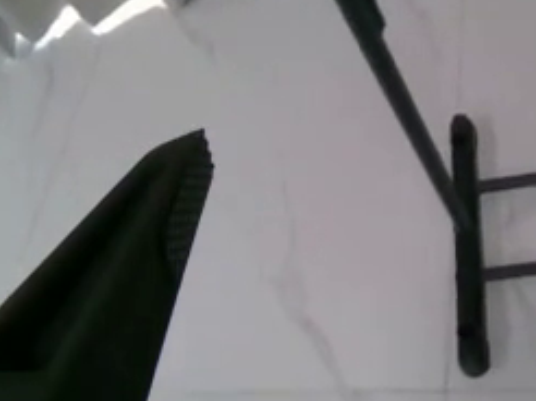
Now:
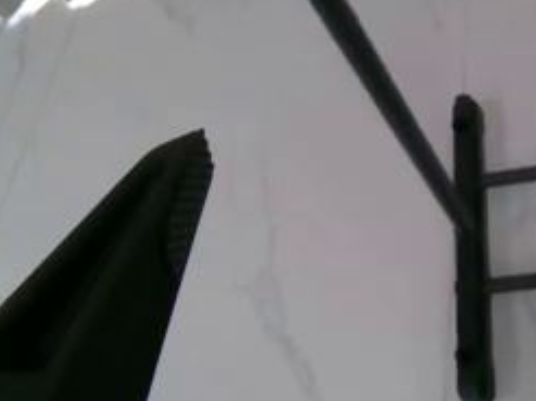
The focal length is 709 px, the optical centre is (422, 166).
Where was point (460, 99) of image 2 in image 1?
[457, 117]
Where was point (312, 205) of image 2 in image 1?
[328, 208]
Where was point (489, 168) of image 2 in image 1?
[482, 176]
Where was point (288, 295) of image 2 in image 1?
[309, 285]
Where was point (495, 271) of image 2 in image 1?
[489, 262]
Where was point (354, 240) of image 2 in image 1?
[366, 238]
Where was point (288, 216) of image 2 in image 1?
[307, 218]
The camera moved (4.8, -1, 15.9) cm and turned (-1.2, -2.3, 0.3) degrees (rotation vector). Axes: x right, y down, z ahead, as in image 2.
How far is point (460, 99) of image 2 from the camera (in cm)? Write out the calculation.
Same point in image 1: (457, 117)
Lens distortion: small
Corrected for the turn = (457, 117) rotated by (1.2, 2.3, -0.3) degrees = (485, 102)
Shift in x = 485 - 460 = 25 px
Pixels from centre = 485 - 422 = 63 px
Depth = (focal length * move right - pixels from centre * move ahead) / shift = (709 * 4.8 - 63 * 15.9) / 25 = (3403.2 - 1001.7) / 25 = 2401.5 / 25 = 96.1 cm
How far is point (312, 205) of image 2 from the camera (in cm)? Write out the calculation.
Same point in image 1: (328, 208)
Lens distortion: small
Corrected for the turn = (328, 208) rotated by (1.2, 2.3, -0.3) degrees = (357, 193)
Shift in x = 357 - 312 = 45 px
Pixels from centre = 357 - 422 = -65 px
Depth = (focal length * move right - pixels from centre * move ahead) / shift = (709 * 4.8 - (-65) * 15.9) / 45 = (3403.2 - (-1033.5)) / 45 = 4436.7 / 45 = 98.6 cm
